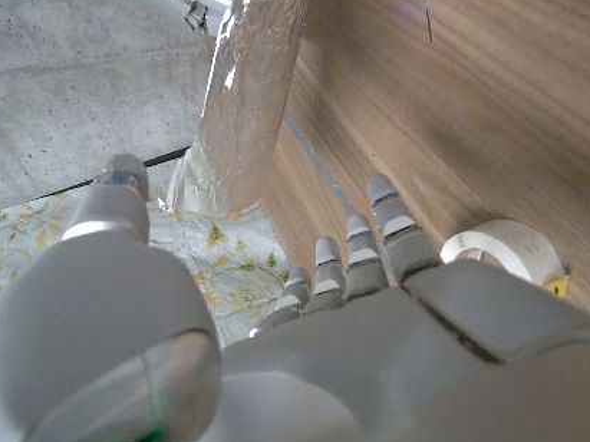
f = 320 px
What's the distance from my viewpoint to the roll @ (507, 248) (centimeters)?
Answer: Its depth is about 20.3 centimeters.
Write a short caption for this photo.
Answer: Robot hand near foil and tape
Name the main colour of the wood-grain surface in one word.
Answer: Brown
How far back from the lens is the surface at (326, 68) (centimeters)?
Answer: That's 37.0 centimeters.
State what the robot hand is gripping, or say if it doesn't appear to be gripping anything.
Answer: Nothing apparent
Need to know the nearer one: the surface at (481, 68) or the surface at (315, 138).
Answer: The surface at (481, 68), I think.
